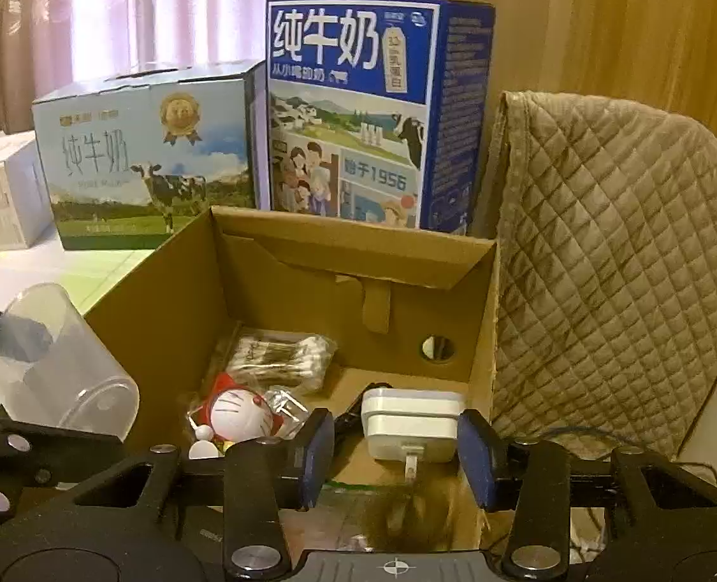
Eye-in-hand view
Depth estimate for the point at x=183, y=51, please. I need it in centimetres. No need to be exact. 128 cm.
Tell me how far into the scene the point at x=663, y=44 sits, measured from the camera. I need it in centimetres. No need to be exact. 42 cm.
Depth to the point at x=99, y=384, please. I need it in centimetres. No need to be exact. 14 cm.
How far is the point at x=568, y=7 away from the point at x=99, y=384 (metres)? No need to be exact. 0.54 m.
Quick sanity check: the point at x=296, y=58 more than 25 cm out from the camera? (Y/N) Y.
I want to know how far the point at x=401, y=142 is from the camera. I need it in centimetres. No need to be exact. 40 cm.
